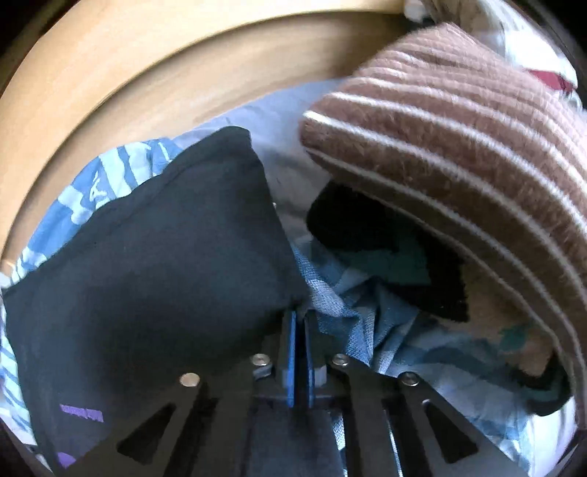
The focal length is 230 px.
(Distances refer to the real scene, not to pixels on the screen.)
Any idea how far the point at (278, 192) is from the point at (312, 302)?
9.2 centimeters
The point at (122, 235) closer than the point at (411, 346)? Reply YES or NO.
NO
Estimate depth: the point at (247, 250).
14.8 centimeters
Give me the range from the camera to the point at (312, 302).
13.3 centimeters
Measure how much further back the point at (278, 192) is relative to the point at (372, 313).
5.4 centimeters
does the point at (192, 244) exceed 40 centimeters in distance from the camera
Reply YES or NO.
NO
